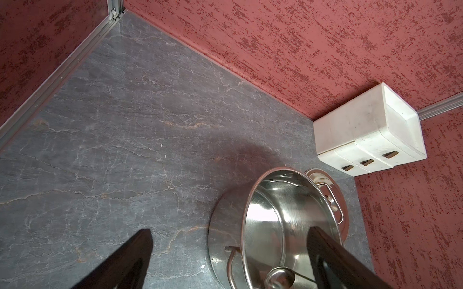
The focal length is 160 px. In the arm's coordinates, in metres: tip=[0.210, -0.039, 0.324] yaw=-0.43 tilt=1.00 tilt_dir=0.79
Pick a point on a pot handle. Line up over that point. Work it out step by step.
Pot handle: pixel (232, 249)
Where the gripper would land: (160, 229)
Error right in the image ≈ 0.100 m
Error up in the image ≈ -0.028 m
Image right, in the arm's axes = (cos(yaw), sin(yaw)) = (cos(-0.43), sin(-0.43)) = (0.909, -0.417)
Image up, in the arm's axes = (-sin(yaw), cos(yaw)) = (0.417, 0.909)
Move = error right * image right + error up * image up = 0.100 * (0.909, -0.417) + (-0.028) * (0.417, 0.909) = (0.079, -0.067) m
New position = tip + move = (0.210, -0.039) + (0.079, -0.067) = (0.289, -0.106) m
Length of the move = sqrt(0.079^2 + (-0.067)^2) = 0.104 m
Lined up to begin with (within 0.02 m)? 0.104 >= 0.02, so no
